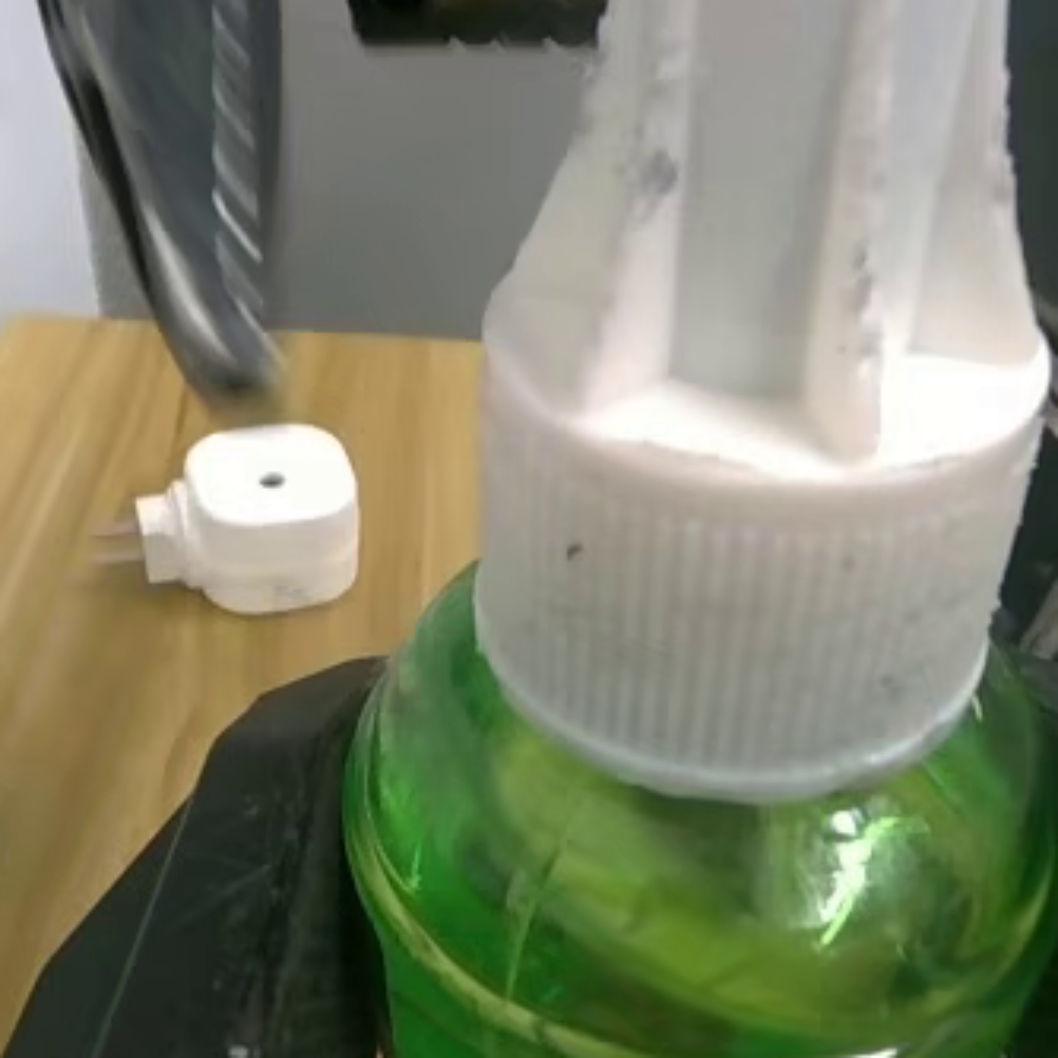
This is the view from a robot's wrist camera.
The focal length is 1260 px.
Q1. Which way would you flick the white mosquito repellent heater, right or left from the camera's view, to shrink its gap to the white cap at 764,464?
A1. Right.

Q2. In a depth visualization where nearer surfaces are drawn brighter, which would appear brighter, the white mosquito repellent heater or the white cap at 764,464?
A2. The white cap.

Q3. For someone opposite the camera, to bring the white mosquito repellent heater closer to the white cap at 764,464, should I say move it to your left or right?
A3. Left.

